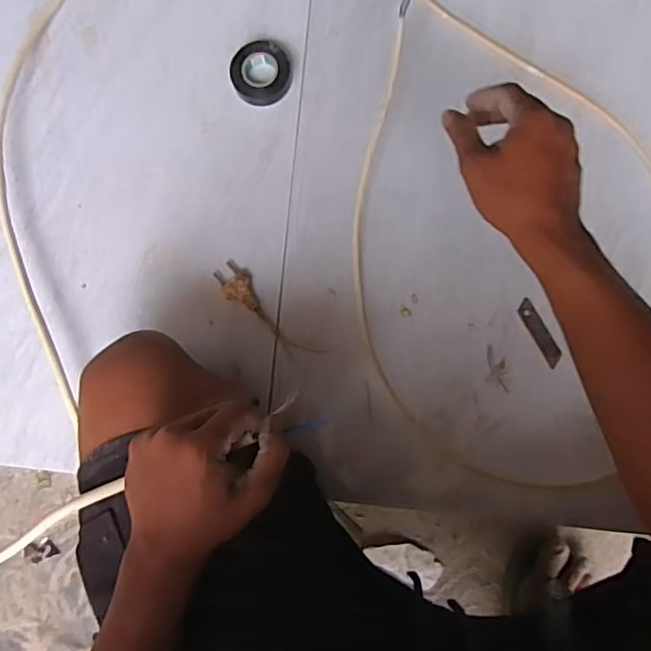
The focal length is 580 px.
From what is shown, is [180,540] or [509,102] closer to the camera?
[180,540]

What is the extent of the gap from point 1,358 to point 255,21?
46.7 centimetres

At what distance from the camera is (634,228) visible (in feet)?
1.996

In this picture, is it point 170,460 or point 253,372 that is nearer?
point 170,460

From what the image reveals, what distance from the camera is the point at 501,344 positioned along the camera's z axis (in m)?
0.598

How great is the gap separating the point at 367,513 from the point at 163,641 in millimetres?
388

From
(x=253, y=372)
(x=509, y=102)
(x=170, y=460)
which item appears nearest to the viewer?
(x=170, y=460)

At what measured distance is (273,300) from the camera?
2.027 feet

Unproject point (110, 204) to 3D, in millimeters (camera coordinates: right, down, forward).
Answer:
(-236, -133, 640)

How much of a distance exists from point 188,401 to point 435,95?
410mm

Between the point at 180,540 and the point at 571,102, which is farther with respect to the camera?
the point at 571,102

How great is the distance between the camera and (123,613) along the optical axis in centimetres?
38.8

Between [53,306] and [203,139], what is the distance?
24.6cm

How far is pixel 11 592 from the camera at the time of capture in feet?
2.480

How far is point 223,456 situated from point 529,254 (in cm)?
25.1

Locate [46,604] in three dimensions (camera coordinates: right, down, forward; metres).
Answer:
(-0.361, 0.361, 0.755)

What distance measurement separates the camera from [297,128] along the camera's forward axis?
0.639 meters

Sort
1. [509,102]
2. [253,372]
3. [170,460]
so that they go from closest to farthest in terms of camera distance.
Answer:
[170,460] < [509,102] < [253,372]

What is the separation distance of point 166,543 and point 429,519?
430 millimetres

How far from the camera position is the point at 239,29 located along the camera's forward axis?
2.144ft

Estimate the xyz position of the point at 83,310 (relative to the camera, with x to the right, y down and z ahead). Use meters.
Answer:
(-0.262, -0.016, 0.629)

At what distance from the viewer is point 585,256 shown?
39.1 centimetres

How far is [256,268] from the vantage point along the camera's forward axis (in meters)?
0.625
